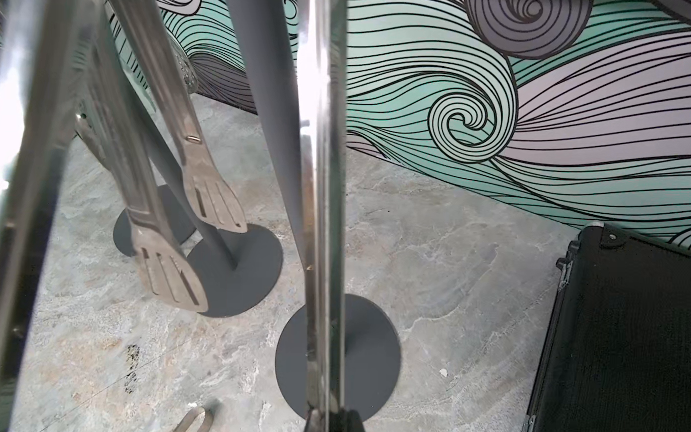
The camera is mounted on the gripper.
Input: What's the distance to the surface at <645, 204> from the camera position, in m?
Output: The camera is separated from the surface at <645, 204> by 0.415 m.
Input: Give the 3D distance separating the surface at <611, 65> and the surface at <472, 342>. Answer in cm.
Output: In the real scene, the surface at <611, 65> and the surface at <472, 342> are separated by 30.1 cm, point to point.
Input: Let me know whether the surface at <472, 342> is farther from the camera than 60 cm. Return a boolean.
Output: false
